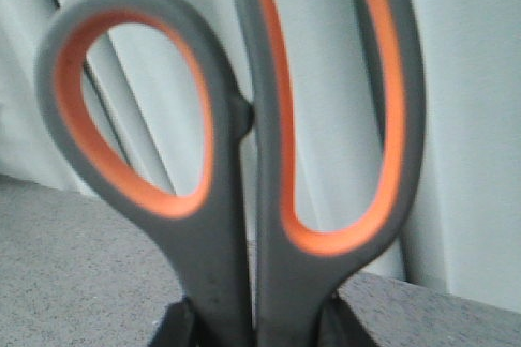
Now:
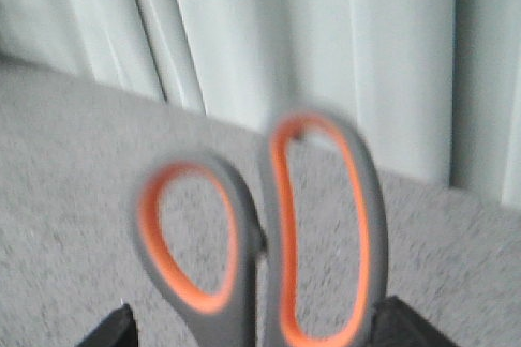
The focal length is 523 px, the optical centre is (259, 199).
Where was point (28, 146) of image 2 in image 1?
[29, 271]
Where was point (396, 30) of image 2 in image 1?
[342, 168]
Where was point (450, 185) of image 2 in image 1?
[406, 276]
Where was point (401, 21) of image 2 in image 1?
[345, 162]
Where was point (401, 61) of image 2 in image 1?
[350, 190]
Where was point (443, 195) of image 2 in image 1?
[401, 289]
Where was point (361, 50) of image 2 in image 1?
[317, 182]
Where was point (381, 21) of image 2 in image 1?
[329, 162]
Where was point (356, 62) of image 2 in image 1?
[314, 189]
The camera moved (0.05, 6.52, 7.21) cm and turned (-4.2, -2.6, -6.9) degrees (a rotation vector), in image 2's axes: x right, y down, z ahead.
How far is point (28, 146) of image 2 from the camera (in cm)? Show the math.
In image 1: (29, 271)
Lens distortion: small
With the camera's turn undone = (29, 271) rotated by (4.2, 2.6, 6.9) degrees = (53, 205)
Shift in y = 205 - 146 = 59 px
Pixels from centre = 205 - 199 = 6 px
Depth = (focal length * move down - pixels from centre * move ahead) / shift = (523 * 6.52 - 6 * 7.21) / 59 = (3409.96 - 43.26) / 59 = 3366.7 / 59 = 57.1 cm
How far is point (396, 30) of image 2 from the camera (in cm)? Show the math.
In image 1: (342, 168)
Lens distortion: small
With the camera's turn undone = (342, 168) rotated by (4.2, 2.6, 6.9) degrees = (373, 141)
Shift in y = 141 - 30 = 111 px
Pixels from centre = 141 - 199 = -58 px
Depth = (focal length * move down - pixels from centre * move ahead) / shift = (523 * 6.52 - (-58) * 7.21) / 111 = (3409.96 - (-418.18)) / 111 = 3828.14 / 111 = 34.5 cm
